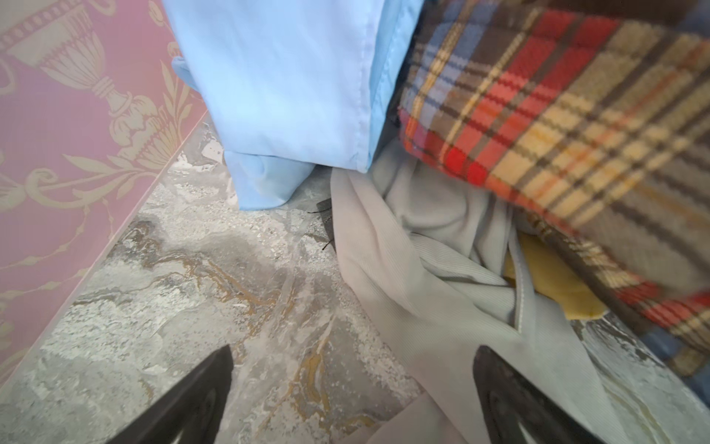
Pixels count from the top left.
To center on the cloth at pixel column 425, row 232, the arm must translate right.
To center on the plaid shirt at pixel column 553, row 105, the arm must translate right.
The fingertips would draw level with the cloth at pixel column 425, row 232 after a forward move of 6 cm.
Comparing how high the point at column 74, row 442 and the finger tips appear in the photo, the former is lower.
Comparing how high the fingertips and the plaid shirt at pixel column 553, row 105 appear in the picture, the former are lower.
